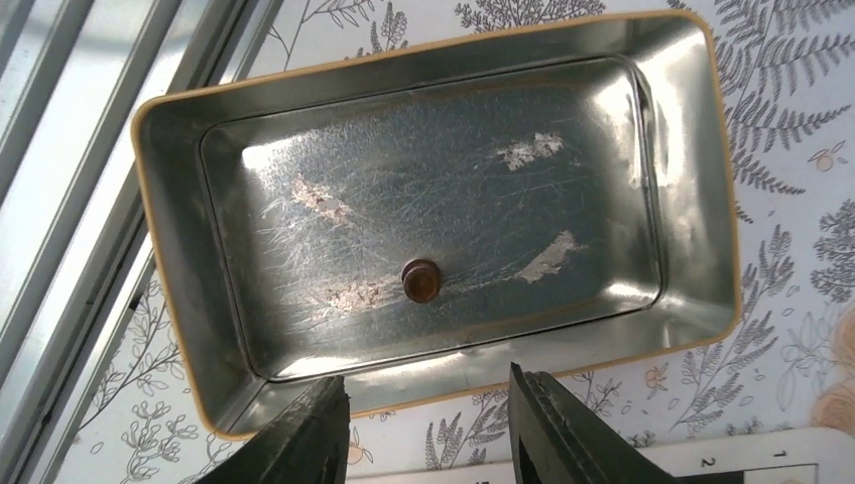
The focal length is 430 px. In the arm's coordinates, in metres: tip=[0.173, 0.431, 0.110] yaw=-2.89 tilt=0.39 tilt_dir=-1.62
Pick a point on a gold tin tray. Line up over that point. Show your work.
Gold tin tray: at (718, 201)
Where the gripper would land: (414, 307)
Offset right in the picture ≈ 0.115 m
Offset up in the picture ≈ 0.045 m
Picture right, in the arm's axes = (cos(yaw), sin(yaw)) = (cos(-2.89), sin(-2.89)) = (-0.969, -0.249)
Picture up, in the arm's axes = (-sin(yaw), cos(yaw)) = (0.249, -0.969)
Move = offset right × picture right + offset up × picture up = 0.115 × (-0.969, -0.249) + 0.045 × (0.249, -0.969) = (-0.100, -0.072) m
Target = tip + move = (0.173, 0.431) + (-0.100, -0.072) = (0.073, 0.359) m
Distance to move = √((-0.100)² + (-0.072)²) = 0.123 m
Already lined up (within 0.02 m)? 0.123 ≥ 0.02, so no
